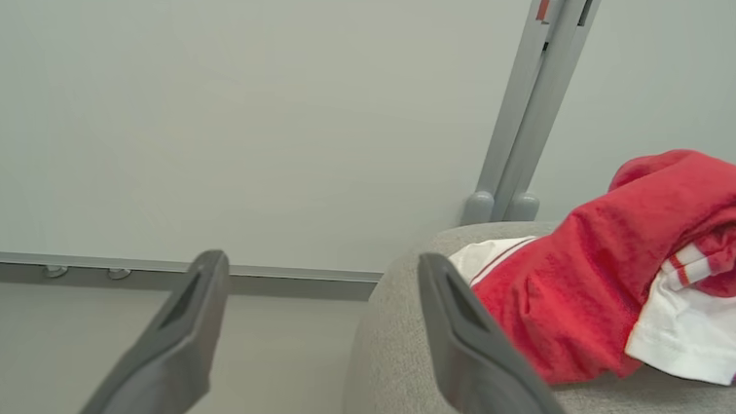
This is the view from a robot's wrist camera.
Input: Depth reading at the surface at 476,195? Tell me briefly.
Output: It's 712 millimetres away.
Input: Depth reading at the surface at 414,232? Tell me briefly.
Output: It's 742 millimetres away.
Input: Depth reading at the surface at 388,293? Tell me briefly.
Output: It's 408 millimetres away.
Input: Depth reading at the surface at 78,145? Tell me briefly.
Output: It's 602 millimetres away.
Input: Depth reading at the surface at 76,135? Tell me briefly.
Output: It's 594 millimetres away.
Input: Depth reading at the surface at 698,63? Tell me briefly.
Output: It's 653 millimetres away.
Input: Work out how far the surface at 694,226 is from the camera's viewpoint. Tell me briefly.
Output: The depth is 245 millimetres.
